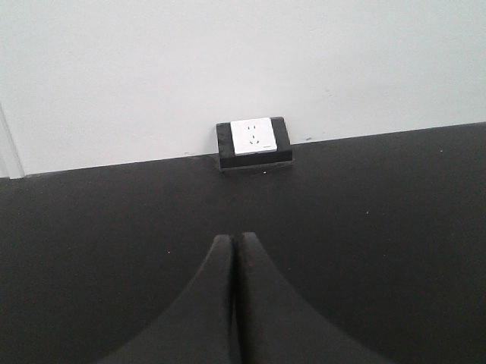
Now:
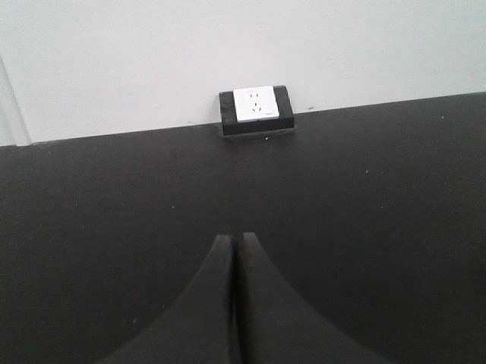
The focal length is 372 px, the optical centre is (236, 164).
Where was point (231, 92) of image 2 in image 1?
[228, 124]
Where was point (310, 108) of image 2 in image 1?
[308, 139]
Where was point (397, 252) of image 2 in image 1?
[401, 306]
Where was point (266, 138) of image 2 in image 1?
[264, 171]
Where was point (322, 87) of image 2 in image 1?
[320, 118]
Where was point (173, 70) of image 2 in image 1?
[170, 101]
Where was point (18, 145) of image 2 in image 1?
[11, 177]
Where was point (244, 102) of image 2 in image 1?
[242, 135]
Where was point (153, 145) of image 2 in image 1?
[148, 178]
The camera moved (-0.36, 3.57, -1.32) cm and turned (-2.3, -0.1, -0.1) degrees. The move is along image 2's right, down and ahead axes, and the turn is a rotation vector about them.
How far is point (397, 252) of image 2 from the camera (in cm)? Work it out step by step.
In image 1: (401, 306)
Lens distortion: small
Without the rotation = (401, 306) rotated by (2.3, 0.1, 0.1) degrees = (399, 290)
Parallax in y = 290 - 252 = 38 px
Pixels from centre = 290 - 164 = 126 px
Depth = (focal length * move down - pixels from centre * move ahead) / parallax = (372 * 3.57 - 126 * (-1.32)) / 38 = (1328.04 - (-166.32)) / 38 = 1494.36 / 38 = 39.3 cm
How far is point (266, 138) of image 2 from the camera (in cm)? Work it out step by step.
In image 1: (264, 171)
Lens distortion: small
Without the rotation = (264, 171) rotated by (2.3, 0.1, 0.1) degrees = (265, 156)
Parallax in y = 156 - 138 = 18 px
Pixels from centre = 156 - 164 = -8 px
Depth = (focal length * move down - pixels from centre * move ahead) / parallax = (372 * 3.57 - (-8) * (-1.32)) / 18 = (1328.04 - 10.56) / 18 = 1317.48 / 18 = 73.2 cm
